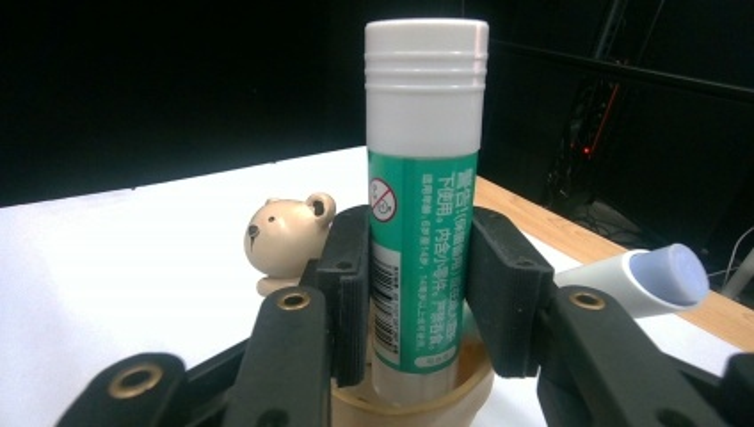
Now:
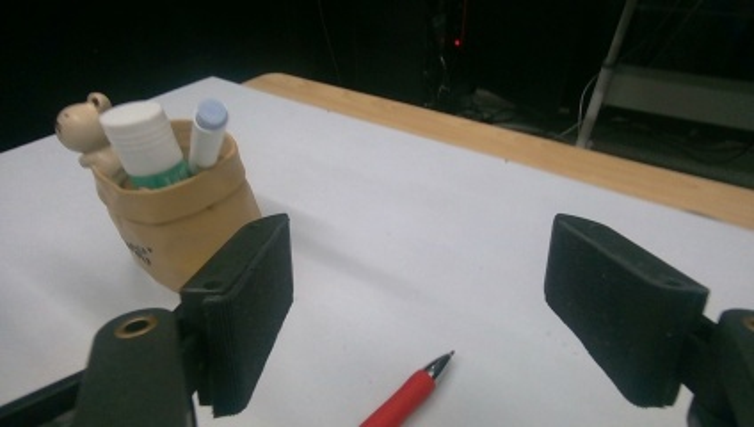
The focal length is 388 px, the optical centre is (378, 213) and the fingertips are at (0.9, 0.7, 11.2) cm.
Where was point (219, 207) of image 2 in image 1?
out of view
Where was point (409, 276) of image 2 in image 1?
out of view
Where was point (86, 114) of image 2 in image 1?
[298, 222]
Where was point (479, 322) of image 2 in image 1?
out of view
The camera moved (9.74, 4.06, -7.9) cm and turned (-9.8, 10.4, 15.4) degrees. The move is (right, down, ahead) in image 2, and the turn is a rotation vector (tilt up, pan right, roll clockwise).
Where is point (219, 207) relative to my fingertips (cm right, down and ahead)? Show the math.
Same point in image 1: out of view, so can't triangulate
Depth by eye ≈ 20.2 cm
Right of the camera = (x − centre x) × depth ÷ focal length = (219 − 378) × 20.2 ÷ 388 = -8.3 cm
Down from the camera = (y − centre y) × depth ÷ focal length = (207 − 213) × 20.2 ÷ 388 = -0.3 cm
From the fingertips = (right, down, depth) − fingertips = (-8.3, -0.3, 20.2) − (0.9, 0.7, 11.2) = (-9.2, -1.0, 9.0) cm
Would the fingertips close on that exact spot? no
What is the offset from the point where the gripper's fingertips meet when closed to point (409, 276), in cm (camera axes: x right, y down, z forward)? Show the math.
Same point in image 1: out of view, so can't triangulate
Depth by eye ≈ 23.6 cm
Right of the camera = (x − centre x) × depth ÷ focal length = (409 − 378) × 23.6 ÷ 388 = 1.9 cm
Down from the camera = (y − centre y) × depth ÷ focal length = (276 − 213) × 23.6 ÷ 388 = 3.8 cm
From the fingertips = (right, down, depth) − fingertips = (1.9, 3.8, 23.6) − (0.9, 0.7, 11.2) = (1.0, 3.1, 12.4) cm
Would the fingertips close on that exact spot? no
